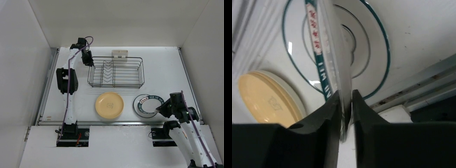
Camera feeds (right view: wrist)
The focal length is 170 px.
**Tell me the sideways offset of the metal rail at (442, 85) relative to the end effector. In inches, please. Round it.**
About 5 inches right, I think.

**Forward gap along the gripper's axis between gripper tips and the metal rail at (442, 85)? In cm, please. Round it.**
Roughly 5 centimeters.

